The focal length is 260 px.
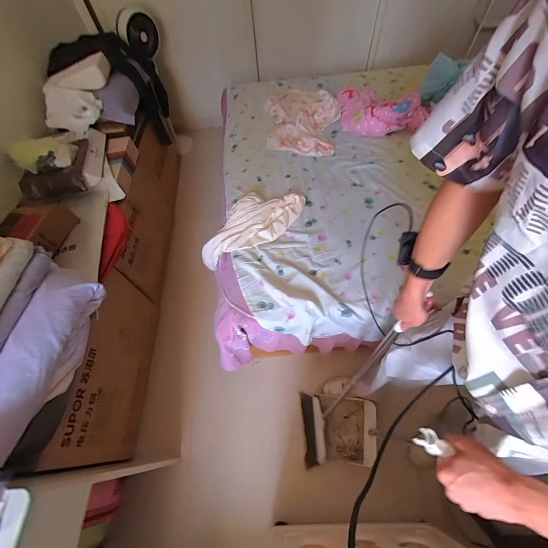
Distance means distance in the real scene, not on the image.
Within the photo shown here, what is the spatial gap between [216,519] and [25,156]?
1699 mm

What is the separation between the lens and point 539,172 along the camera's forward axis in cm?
21.3

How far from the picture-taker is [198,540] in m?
1.049

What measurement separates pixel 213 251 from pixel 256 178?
1.468 feet

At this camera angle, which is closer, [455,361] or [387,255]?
[455,361]

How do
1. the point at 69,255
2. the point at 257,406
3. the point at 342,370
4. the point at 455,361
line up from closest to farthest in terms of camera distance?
the point at 455,361, the point at 69,255, the point at 342,370, the point at 257,406

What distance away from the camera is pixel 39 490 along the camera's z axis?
2.287ft

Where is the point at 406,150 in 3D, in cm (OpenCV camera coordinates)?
(67.3, -62.9, 133.5)

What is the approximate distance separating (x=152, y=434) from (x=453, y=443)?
4.140 ft

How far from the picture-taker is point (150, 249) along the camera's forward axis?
1.362 meters

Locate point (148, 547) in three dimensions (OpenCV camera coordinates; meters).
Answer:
(-0.474, 1.035, 0.990)

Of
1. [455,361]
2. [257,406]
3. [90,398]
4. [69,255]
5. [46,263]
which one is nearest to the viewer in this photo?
[455,361]

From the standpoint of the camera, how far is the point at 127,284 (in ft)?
3.886

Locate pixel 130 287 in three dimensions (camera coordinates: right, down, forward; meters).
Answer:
(-0.656, 0.062, 1.202)

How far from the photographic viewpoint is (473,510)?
0.362 m

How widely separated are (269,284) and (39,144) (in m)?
1.121

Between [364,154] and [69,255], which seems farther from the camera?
[364,154]

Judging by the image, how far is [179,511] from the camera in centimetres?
109.4

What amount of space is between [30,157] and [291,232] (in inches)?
43.73

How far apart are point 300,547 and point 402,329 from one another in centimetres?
69.6

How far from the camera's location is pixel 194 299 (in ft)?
5.234

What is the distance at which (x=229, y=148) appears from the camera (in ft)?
4.710
